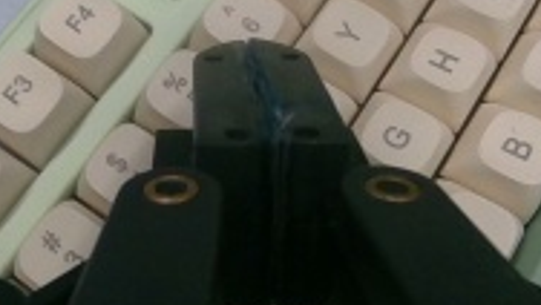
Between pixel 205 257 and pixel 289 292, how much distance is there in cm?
2.6

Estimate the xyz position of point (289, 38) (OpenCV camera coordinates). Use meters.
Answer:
(0.004, -0.023, 0.127)

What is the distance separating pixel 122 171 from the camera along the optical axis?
113 mm

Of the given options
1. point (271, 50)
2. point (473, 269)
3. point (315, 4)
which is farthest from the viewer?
point (315, 4)

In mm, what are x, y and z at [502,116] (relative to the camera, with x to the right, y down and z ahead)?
(43, -7, 120)

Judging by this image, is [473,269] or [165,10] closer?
[473,269]

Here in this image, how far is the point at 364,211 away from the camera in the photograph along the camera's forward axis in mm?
75

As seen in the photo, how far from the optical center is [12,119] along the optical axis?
0.113 metres

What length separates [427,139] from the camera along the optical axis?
0.388 ft

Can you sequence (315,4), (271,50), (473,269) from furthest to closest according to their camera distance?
(315,4) > (271,50) > (473,269)

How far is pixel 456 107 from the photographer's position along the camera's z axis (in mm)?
122

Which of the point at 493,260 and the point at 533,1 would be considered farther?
the point at 533,1

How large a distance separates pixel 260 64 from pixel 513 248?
0.182 ft

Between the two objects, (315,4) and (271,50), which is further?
(315,4)

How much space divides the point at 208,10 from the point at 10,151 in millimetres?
48

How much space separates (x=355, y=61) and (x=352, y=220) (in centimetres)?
5.6

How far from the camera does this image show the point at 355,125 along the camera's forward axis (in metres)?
0.122

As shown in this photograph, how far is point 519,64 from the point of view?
0.125 m

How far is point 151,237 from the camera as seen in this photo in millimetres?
69

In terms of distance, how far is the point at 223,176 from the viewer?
0.278 feet

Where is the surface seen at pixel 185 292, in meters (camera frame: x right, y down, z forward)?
(-0.008, 0.014, 0.061)

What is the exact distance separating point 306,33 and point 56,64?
0.166 ft

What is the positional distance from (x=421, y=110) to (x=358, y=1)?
0.026 metres
